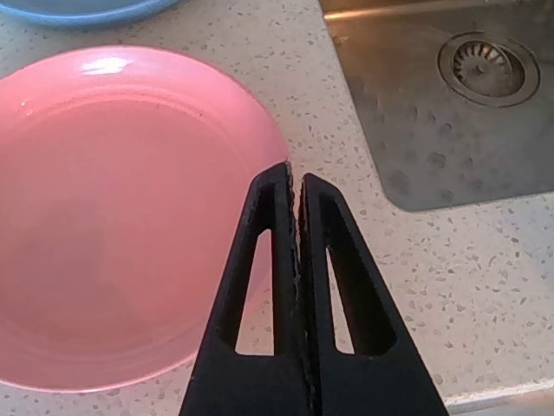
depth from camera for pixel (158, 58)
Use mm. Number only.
333
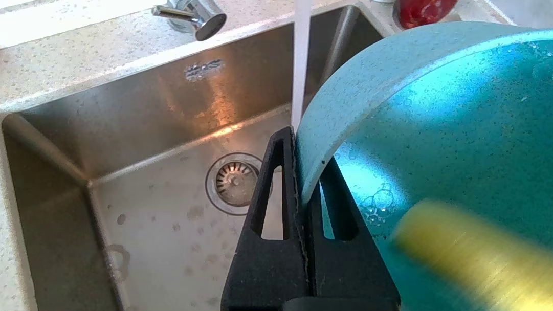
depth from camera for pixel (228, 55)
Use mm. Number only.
470
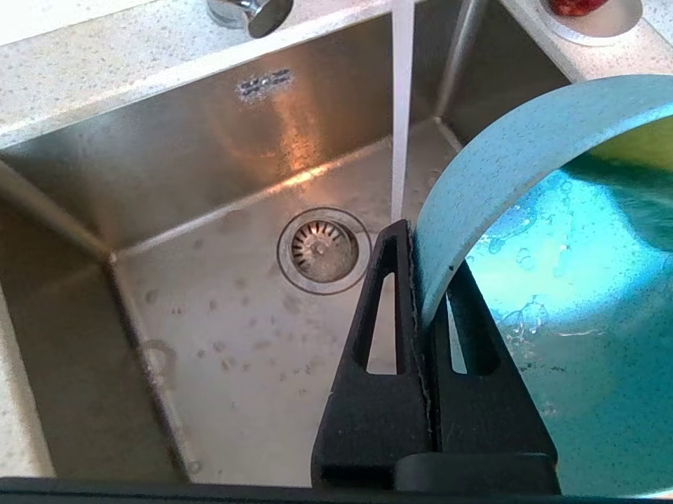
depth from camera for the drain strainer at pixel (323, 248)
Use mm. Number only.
595
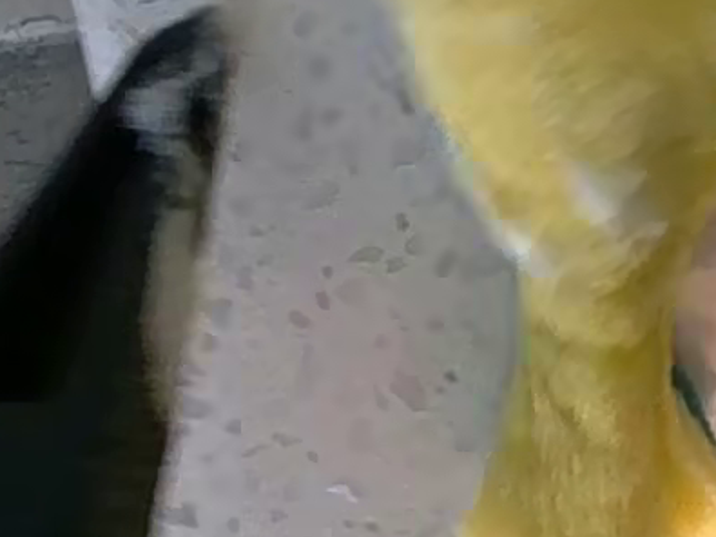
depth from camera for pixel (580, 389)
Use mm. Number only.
119
